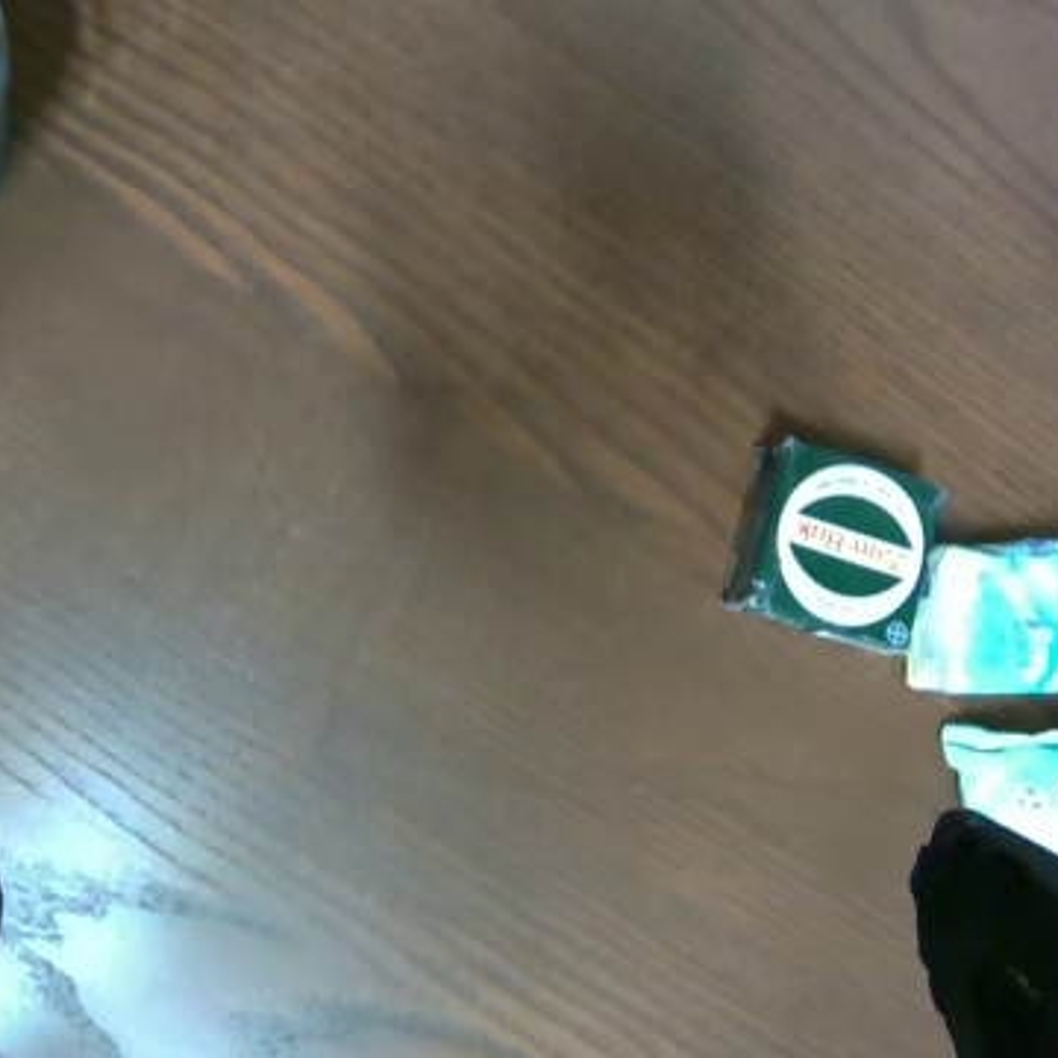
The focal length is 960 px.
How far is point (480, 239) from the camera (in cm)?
34.7
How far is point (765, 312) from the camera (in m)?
0.36
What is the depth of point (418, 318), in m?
0.34
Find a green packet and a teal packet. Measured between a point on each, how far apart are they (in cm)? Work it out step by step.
Green packet: pixel (836, 530), depth ≈ 33.0 cm
Teal packet: pixel (1018, 633), depth ≈ 33.2 cm
Gap in the image plane ≈ 7.5 cm
Depth gap = 33.2 - 33.0 = 0.2 cm
Straight-line distance = sqrt(gap in the image plane^2 + depth gap^2) = sqrt(7.5^2 + 0.2^2) = 7.5 cm
